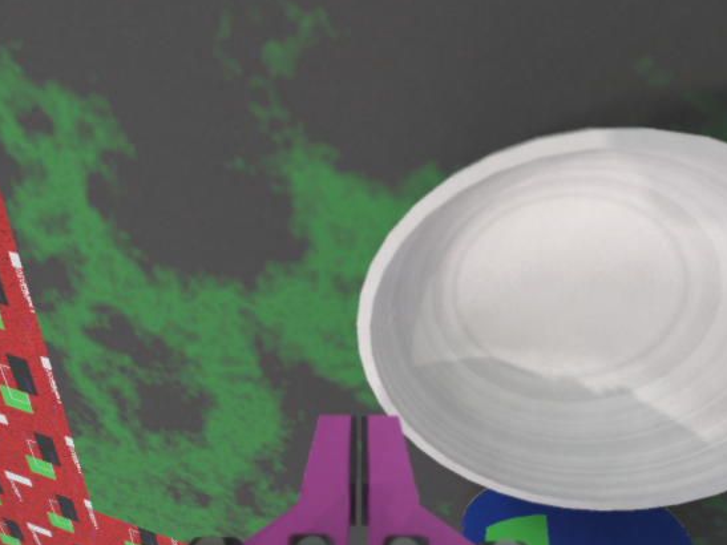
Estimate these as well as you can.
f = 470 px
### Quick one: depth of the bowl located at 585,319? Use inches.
4.9 in

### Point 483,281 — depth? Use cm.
12.5 cm

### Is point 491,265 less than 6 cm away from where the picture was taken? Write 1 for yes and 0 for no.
0

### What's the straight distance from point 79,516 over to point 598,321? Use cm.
226.5 cm

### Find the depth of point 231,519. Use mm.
223 mm

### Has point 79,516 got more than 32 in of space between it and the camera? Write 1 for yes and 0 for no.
1

